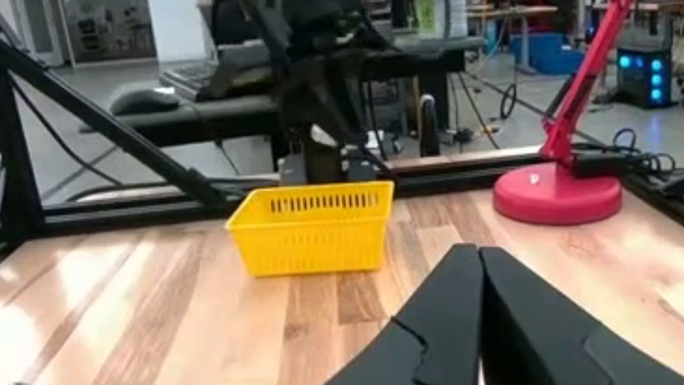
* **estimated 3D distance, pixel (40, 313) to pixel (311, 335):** 26.4 centimeters.
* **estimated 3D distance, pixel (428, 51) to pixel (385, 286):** 78.4 centimeters.
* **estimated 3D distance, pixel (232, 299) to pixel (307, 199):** 14.2 centimeters.
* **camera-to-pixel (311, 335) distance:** 48.7 centimeters.
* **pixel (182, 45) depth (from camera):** 472.6 centimeters.
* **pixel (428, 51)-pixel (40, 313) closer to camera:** Pixel (40, 313).
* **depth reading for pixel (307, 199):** 65.5 centimeters.
